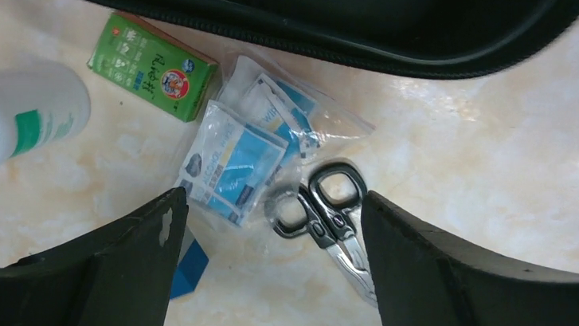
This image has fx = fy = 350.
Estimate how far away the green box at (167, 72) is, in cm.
17.6
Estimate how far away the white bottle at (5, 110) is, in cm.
16.5
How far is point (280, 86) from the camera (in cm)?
17.9
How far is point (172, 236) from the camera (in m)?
0.13
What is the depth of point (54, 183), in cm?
23.1
